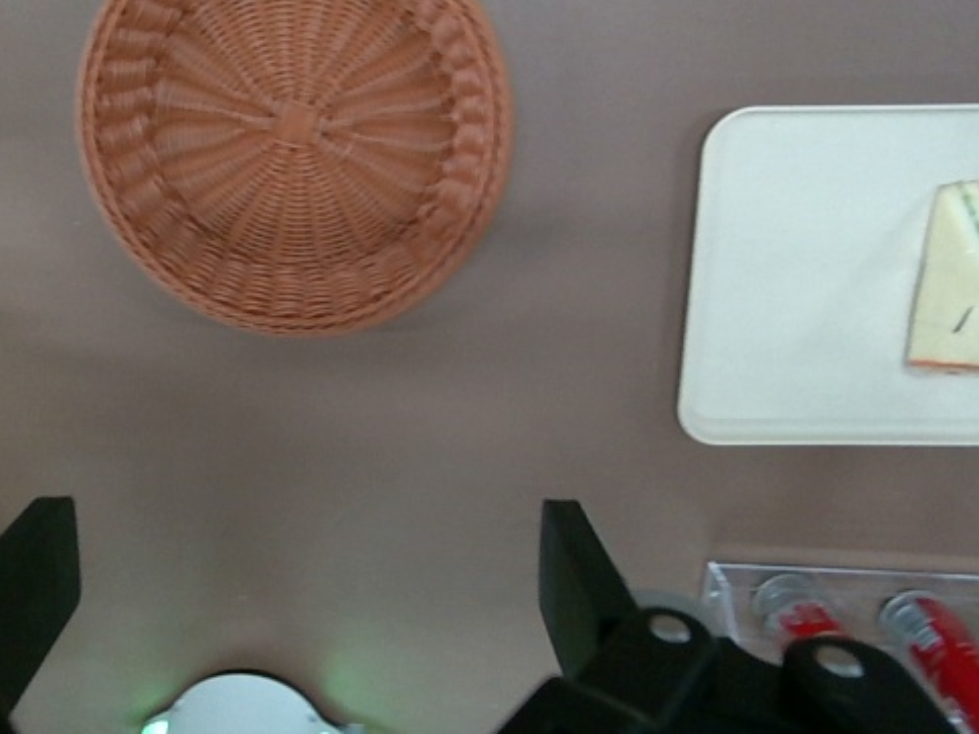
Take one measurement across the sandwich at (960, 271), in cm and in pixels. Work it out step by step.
True span ≈ 13.7 cm
Endpoints: (960, 182), (960, 369)
Apparent span = 369 - 182 = 187 px
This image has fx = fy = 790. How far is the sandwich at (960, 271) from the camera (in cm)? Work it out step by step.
Distance from the camera = focal length · true span / apparent span = 790 · 13.7 / 187 = 57.9 cm
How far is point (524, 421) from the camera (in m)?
0.635
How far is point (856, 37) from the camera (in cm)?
54.5
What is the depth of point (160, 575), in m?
0.690
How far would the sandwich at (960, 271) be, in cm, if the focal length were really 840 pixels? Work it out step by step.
Distance from the camera = focal length · true span / apparent span = 840 · 13.7 / 187 = 61.5 cm
